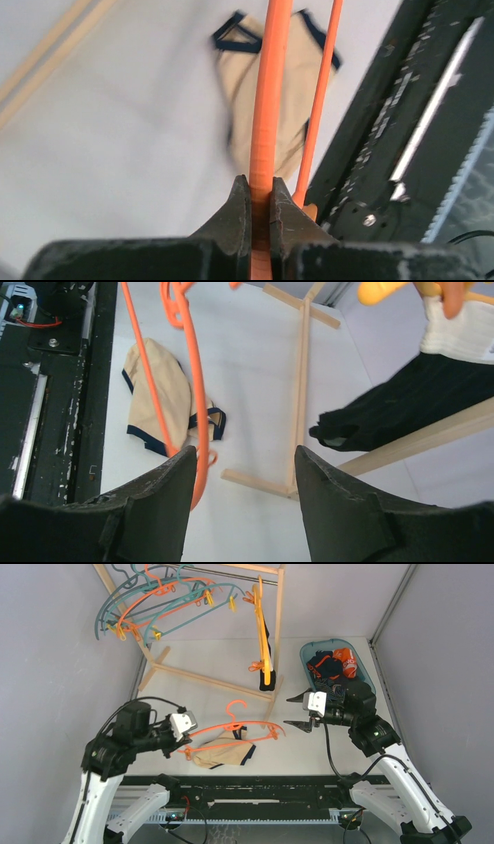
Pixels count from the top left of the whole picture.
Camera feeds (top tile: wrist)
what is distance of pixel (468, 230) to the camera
The depth is 35.2 centimeters.
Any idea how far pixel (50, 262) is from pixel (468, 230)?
approx 44.8 centimeters
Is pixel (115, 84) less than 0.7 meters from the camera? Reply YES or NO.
YES
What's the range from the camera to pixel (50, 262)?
Roughly 3.5 centimeters from the viewpoint.
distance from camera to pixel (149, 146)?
It's roughly 44.1 centimeters from the lens.
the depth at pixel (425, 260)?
Depth: 3.1 centimeters.
